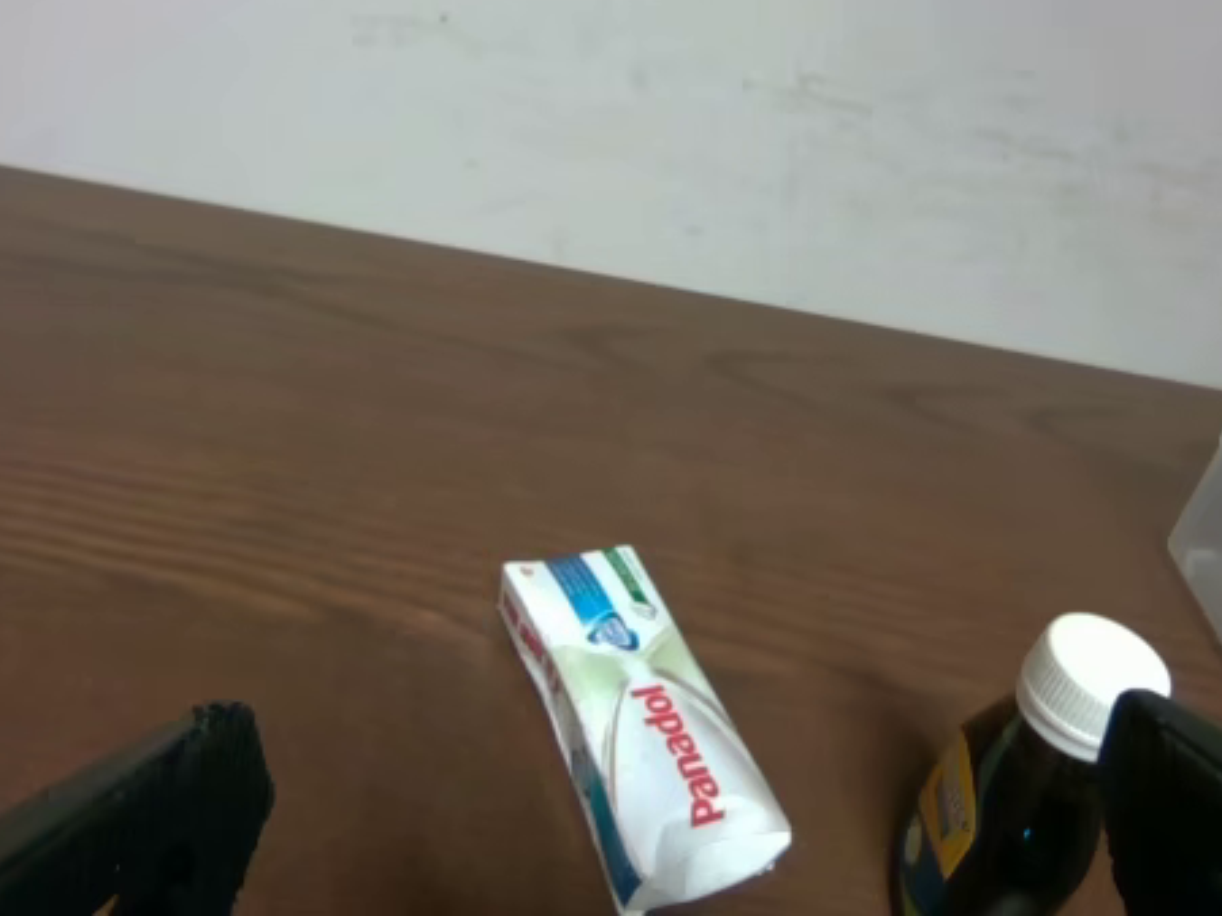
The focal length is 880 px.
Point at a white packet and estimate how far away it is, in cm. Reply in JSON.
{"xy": [689, 825], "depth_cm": 24.3}
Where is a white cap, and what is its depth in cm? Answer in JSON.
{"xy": [1093, 659], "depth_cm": 20.7}
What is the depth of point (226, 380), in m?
0.434
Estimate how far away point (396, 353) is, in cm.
48.5
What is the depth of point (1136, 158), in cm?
55.8
